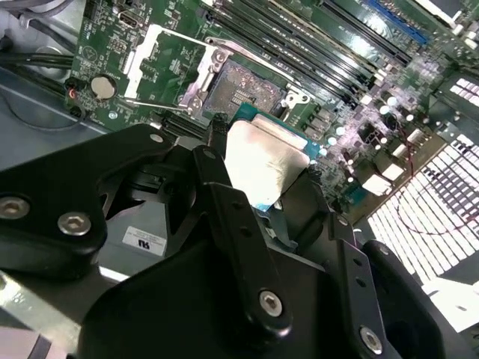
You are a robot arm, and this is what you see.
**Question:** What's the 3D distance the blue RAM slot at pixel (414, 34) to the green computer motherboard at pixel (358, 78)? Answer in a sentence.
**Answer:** The direct distance between the blue RAM slot at pixel (414, 34) and the green computer motherboard at pixel (358, 78) works out to 5.0 cm.

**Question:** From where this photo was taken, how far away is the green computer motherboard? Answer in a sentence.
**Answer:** Seen from the camera, the green computer motherboard lies at a depth of 25.1 cm.

